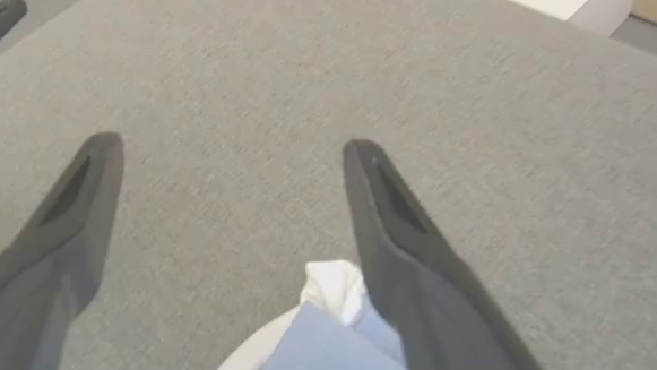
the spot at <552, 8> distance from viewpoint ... 74.5cm.
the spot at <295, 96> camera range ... 39.6cm.
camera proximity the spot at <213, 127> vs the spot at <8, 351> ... The spot at <8, 351>.
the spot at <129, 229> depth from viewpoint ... 34.6cm.
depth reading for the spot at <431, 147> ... 36.0cm.
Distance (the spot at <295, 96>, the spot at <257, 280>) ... 13.9cm.
